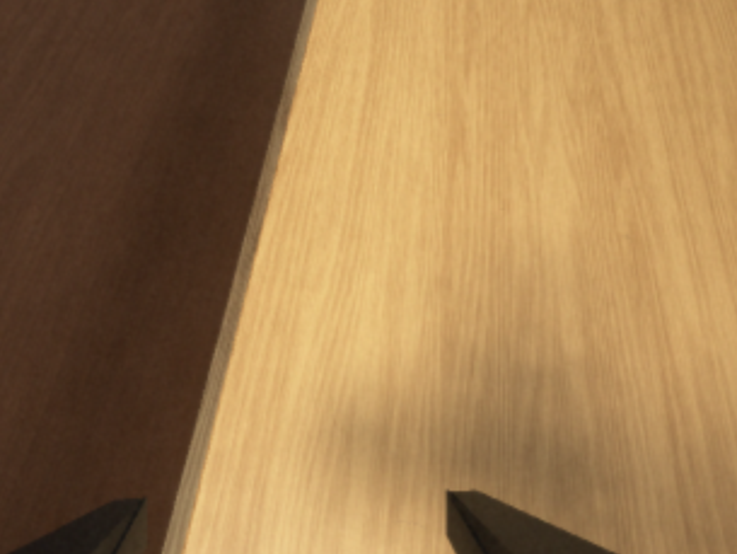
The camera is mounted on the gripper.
Query: Pixel (368, 470) or pixel (535, 44), which one's closer?
Result: Pixel (368, 470) sits closer.
Query: From where this photo was taken, how far away is pixel (107, 303)?
Result: Estimated at 26.0 inches.
Query: Roughly how far is pixel (189, 439) from pixel (368, 470) in the actual scene?
Result: Around 33.8 inches, point to point.
Query: Seen from the camera, which is farther off, pixel (189, 439) or pixel (409, 499)?
Result: Pixel (189, 439) is the farther one.
